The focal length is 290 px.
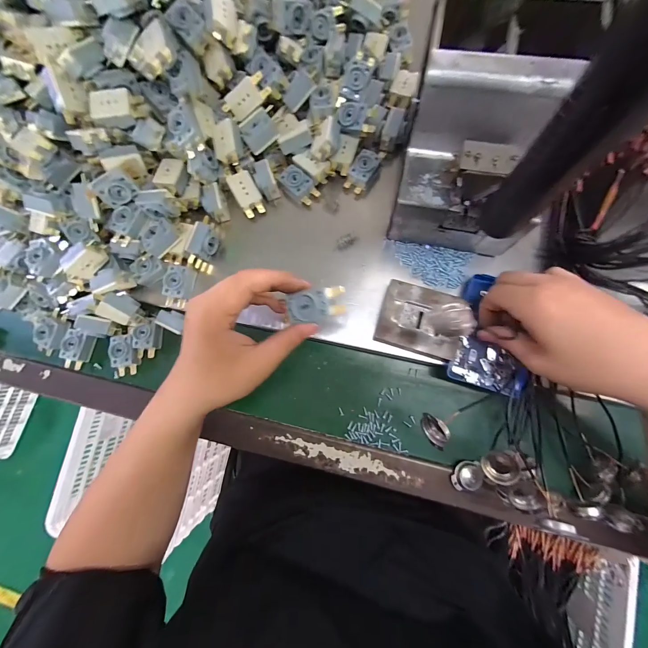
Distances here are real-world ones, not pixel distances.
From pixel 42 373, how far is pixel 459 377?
19.97 inches

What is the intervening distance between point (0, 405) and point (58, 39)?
4.627 ft

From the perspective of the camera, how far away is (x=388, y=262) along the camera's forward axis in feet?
1.094

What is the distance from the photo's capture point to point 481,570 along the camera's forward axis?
280mm

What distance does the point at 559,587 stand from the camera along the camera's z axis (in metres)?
0.652

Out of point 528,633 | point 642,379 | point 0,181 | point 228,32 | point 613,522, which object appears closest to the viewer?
point 642,379

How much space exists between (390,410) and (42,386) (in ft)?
1.464

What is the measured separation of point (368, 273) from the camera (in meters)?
0.335

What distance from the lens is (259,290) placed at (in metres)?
0.211

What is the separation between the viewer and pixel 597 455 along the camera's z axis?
0.274 meters

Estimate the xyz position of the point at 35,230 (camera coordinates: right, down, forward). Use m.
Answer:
(-0.349, -0.113, 0.352)

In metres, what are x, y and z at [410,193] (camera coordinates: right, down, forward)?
(0.078, -0.117, 0.260)

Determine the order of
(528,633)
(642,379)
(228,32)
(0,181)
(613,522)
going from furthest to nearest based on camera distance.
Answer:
(0,181)
(228,32)
(613,522)
(528,633)
(642,379)

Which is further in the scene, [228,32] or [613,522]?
[228,32]

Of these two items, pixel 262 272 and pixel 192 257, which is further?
pixel 192 257

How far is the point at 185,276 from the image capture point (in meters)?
0.336

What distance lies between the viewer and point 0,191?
34.3 cm

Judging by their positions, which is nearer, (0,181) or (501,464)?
(501,464)

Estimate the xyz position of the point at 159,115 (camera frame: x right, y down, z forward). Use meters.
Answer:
(-0.183, -0.233, 0.325)

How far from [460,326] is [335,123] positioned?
10.73 inches

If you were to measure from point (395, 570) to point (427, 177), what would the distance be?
359 mm

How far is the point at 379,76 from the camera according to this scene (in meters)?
0.352

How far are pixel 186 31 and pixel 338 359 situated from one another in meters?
0.376
